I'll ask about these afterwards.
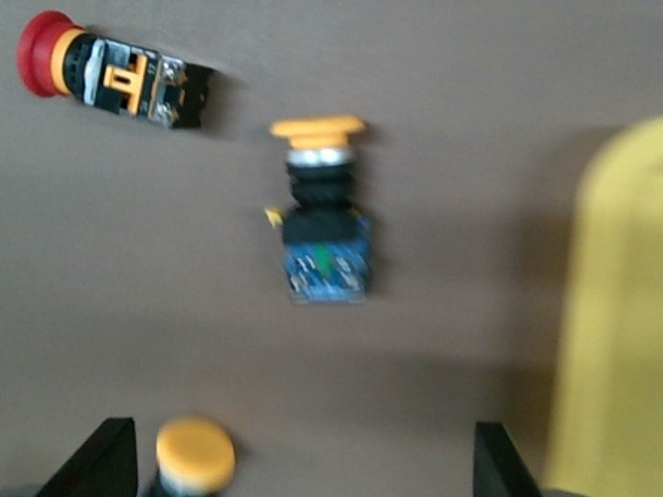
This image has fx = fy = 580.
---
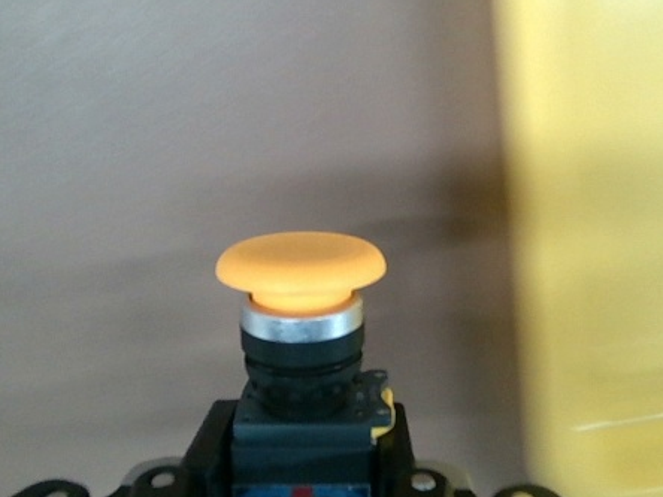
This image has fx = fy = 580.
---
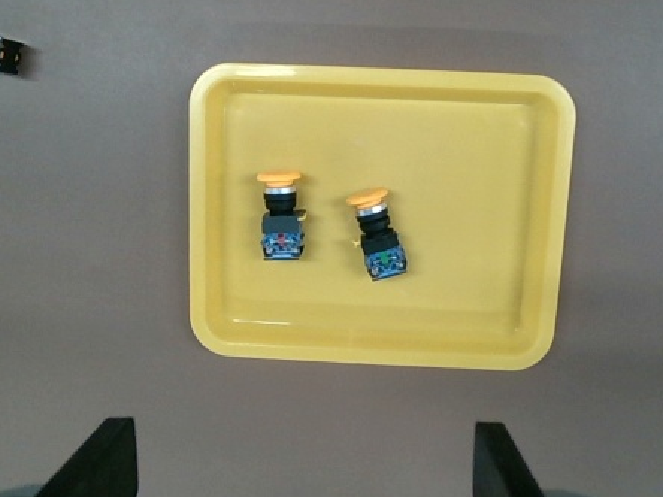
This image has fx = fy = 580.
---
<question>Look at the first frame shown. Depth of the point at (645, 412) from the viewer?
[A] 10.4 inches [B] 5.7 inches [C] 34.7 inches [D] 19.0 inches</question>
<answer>A</answer>
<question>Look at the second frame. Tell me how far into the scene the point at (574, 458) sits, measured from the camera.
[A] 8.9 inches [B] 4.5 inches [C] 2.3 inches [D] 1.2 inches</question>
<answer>A</answer>
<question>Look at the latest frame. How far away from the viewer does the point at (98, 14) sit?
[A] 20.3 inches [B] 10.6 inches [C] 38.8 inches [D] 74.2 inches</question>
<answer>A</answer>
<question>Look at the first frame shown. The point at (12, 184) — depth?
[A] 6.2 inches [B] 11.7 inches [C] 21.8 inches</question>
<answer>B</answer>
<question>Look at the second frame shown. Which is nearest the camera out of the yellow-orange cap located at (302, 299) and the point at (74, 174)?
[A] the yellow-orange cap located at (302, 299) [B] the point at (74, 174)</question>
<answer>A</answer>
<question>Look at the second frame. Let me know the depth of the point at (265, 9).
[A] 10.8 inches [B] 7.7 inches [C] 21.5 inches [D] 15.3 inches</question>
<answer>B</answer>
